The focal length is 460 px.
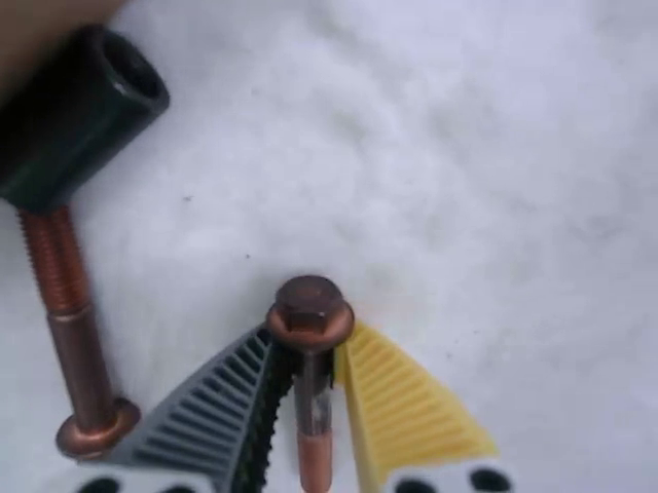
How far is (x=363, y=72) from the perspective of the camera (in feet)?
0.317

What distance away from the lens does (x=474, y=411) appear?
0.144 metres

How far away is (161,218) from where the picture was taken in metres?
0.116

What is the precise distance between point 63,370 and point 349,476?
0.317 feet

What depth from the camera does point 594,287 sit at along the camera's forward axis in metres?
0.120

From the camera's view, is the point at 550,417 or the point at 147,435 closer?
the point at 147,435

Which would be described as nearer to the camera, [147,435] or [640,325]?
[147,435]

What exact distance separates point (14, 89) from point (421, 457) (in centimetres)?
10.7

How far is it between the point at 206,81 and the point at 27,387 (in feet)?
0.378

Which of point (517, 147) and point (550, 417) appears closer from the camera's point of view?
point (517, 147)

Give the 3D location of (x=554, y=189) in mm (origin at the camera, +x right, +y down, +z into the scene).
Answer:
(52, -13, 107)

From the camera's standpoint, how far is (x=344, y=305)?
116mm

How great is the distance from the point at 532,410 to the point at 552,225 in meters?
0.064

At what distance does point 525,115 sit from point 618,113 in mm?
20

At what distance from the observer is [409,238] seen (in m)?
0.115

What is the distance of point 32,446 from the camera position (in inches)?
6.28

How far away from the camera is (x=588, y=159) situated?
104 mm

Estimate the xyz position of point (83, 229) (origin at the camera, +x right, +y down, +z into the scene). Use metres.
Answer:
(-0.062, -0.005, 0.119)

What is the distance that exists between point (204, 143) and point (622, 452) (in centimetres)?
16.2

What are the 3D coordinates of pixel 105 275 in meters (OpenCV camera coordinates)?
(-0.060, 0.008, 0.125)

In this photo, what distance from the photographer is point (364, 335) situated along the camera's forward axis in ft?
0.385
